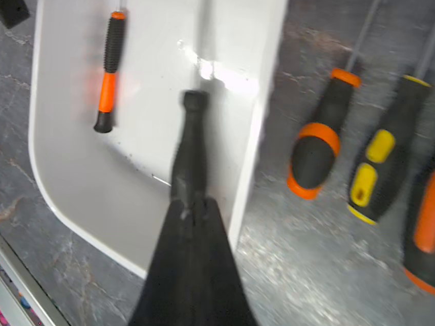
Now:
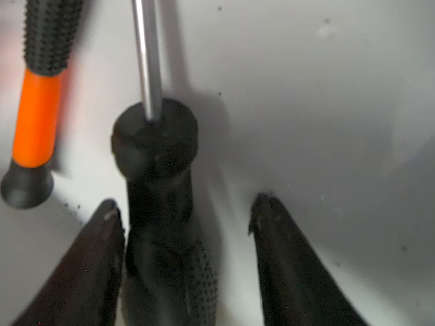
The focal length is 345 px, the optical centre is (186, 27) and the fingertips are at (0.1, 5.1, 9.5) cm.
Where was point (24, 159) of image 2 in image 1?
[103, 108]
